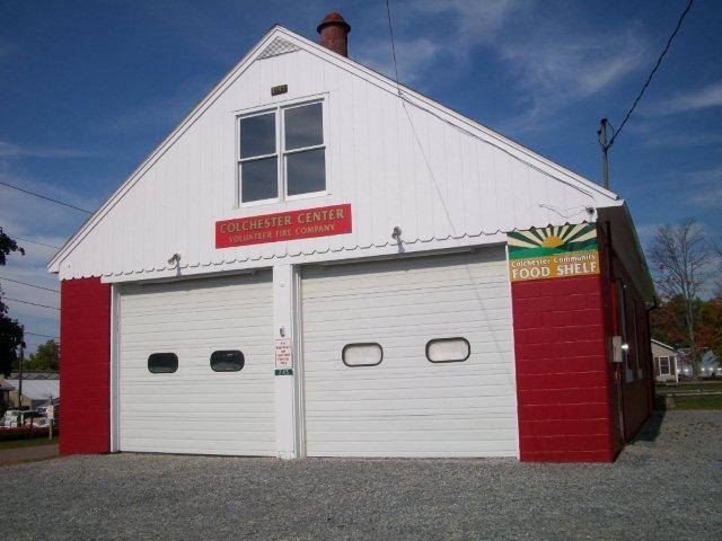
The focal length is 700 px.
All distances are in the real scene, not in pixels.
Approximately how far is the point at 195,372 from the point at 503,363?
17.1 feet

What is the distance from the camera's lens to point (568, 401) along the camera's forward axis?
922 centimetres

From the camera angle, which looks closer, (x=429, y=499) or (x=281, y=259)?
(x=429, y=499)

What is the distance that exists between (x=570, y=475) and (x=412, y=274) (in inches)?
146

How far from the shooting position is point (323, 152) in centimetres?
1122

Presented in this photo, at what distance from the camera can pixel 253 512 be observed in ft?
23.1

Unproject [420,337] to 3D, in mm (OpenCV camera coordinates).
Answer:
(873, 989, 10328)

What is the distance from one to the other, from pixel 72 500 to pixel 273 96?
689cm

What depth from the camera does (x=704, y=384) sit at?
52250 millimetres

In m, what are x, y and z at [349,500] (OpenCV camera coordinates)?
(-0.12, 2.40, 7.30)

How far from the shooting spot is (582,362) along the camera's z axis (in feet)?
30.2

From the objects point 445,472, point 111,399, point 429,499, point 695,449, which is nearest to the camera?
point 429,499

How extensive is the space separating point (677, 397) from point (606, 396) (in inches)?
929

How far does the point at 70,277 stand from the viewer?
42.0ft

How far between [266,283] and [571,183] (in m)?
5.01

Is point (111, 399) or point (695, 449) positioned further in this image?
point (111, 399)

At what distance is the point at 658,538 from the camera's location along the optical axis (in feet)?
17.8

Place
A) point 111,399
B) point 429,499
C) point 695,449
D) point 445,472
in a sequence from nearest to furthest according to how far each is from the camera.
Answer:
point 429,499 < point 445,472 < point 695,449 < point 111,399

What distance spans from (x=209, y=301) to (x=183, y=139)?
2894mm

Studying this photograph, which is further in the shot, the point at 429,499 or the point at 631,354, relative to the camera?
the point at 631,354

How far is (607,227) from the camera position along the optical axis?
10625mm

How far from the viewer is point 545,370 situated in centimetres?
936

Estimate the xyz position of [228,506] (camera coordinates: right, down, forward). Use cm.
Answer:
(-139, 248, 735)
